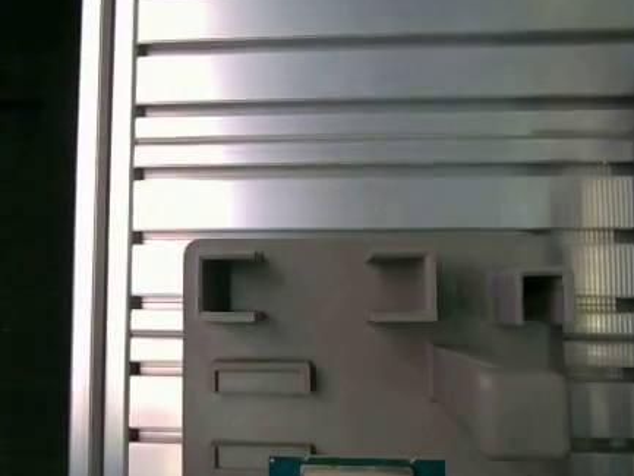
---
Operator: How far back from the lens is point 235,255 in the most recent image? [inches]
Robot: 12.2 inches
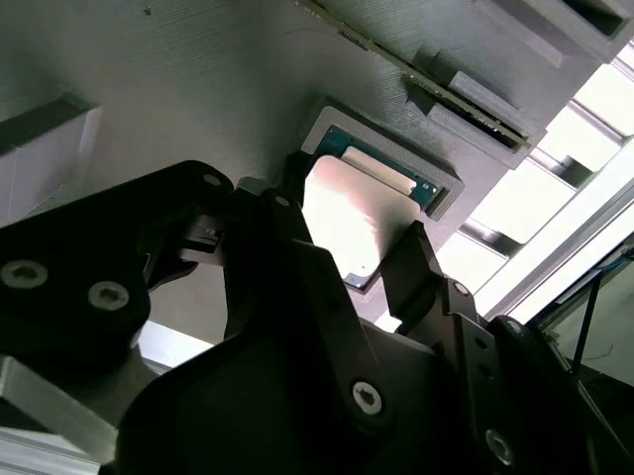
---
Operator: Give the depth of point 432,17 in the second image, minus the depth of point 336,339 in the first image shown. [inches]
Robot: -8.5 inches
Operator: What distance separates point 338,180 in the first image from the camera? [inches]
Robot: 13.8 inches
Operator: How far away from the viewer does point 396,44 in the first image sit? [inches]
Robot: 14.1 inches
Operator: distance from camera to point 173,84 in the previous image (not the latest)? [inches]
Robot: 14.1 inches
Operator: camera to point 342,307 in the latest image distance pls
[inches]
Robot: 3.2 inches
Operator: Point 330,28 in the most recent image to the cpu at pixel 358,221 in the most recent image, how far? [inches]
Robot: 2.5 inches
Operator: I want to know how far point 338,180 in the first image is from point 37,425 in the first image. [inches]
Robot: 41.2 inches
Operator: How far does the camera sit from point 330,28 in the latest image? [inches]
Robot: 4.8 inches
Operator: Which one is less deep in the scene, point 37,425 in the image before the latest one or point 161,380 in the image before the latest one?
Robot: point 161,380 in the image before the latest one
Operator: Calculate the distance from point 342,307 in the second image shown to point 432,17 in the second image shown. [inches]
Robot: 3.8 inches
